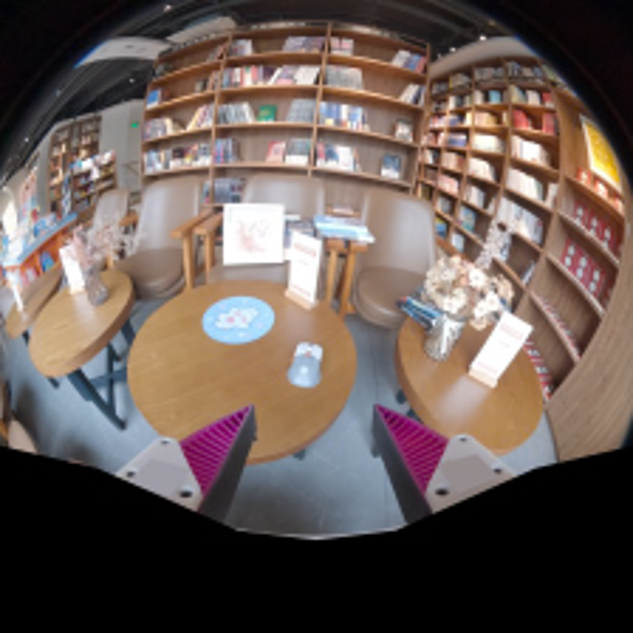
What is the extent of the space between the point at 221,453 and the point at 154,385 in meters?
0.486

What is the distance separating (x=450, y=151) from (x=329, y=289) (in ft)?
11.250

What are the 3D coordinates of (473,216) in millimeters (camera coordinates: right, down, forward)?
(1963, -1243, 2452)

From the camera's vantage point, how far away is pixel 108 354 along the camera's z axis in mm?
890

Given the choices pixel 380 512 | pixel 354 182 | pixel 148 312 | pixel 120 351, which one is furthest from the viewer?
pixel 354 182

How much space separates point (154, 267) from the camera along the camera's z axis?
1019mm

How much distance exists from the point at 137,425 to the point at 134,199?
5.283 m

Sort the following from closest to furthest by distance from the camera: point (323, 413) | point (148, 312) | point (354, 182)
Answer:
point (323, 413), point (148, 312), point (354, 182)

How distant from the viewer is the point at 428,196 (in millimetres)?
3815

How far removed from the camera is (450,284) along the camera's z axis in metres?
0.508

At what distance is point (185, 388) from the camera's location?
0.465 meters

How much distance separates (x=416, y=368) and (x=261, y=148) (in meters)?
2.207

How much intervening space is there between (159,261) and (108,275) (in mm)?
344

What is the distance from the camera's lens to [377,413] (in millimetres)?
138

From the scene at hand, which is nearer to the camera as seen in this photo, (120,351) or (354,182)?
(120,351)

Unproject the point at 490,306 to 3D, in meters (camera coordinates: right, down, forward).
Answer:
(0.375, -0.019, 0.438)

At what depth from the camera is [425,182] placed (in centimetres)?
353.5

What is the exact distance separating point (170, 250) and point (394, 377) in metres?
1.424

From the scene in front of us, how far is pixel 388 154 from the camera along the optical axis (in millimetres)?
1757

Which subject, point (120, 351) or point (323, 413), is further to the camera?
point (120, 351)

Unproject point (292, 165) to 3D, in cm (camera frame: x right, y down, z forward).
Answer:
(-19.4, -119.8, 171.0)

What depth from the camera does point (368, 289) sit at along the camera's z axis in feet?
3.541

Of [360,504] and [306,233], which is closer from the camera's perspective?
[360,504]
